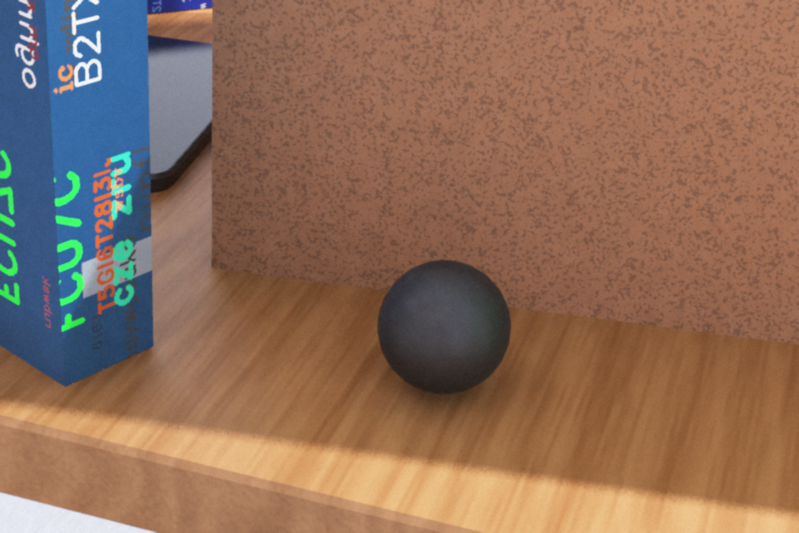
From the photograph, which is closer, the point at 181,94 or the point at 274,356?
the point at 274,356

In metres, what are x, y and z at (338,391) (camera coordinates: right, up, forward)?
(-0.020, -0.040, 0.484)

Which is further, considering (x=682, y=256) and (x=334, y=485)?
(x=682, y=256)

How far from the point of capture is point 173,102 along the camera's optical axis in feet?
2.195

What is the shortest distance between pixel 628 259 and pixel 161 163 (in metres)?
0.200

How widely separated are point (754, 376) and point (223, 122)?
0.202m

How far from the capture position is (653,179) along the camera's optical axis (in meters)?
0.509

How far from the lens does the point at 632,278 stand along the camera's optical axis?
52.7 centimetres

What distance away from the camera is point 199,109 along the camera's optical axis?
0.663 m

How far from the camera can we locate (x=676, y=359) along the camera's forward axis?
20.28 inches

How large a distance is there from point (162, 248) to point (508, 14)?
0.163 m

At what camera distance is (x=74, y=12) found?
16.74 inches

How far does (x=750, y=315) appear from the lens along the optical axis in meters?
0.527

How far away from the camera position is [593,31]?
489mm

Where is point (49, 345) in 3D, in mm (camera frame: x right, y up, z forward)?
(-110, -25, 473)

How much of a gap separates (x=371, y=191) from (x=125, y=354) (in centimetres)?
10.4

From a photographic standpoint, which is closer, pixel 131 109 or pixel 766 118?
pixel 131 109
